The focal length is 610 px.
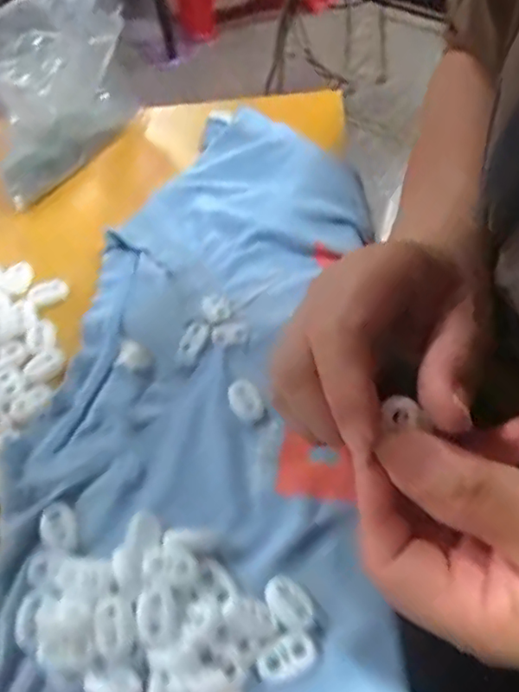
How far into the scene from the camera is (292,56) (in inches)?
48.56

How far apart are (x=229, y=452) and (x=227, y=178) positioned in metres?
0.189

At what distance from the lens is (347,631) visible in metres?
0.221

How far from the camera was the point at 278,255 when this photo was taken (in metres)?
0.347

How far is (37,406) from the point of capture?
299 millimetres

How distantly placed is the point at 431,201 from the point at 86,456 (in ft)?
0.706

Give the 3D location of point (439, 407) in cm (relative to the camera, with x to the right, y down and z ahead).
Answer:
(5.7, 2.0, 19.0)

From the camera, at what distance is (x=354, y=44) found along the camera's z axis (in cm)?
136.6

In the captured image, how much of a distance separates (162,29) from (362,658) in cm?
173.4

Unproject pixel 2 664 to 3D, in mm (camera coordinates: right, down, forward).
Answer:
(-98, 122, 227)

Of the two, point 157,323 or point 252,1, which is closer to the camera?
point 157,323

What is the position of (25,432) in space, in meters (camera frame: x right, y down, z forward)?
(-0.111, 0.041, 0.291)

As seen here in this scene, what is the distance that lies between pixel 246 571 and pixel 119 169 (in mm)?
327

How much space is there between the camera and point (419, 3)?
1.020 metres

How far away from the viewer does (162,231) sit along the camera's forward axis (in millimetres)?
370

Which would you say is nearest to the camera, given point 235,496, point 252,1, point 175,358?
point 235,496

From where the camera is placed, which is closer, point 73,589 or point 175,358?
point 73,589

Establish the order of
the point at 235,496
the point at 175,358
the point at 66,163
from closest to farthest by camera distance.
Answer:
the point at 235,496, the point at 175,358, the point at 66,163

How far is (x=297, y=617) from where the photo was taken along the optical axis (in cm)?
22.3

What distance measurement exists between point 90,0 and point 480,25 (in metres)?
0.238

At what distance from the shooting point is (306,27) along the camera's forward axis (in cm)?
125.2

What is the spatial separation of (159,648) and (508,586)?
126mm
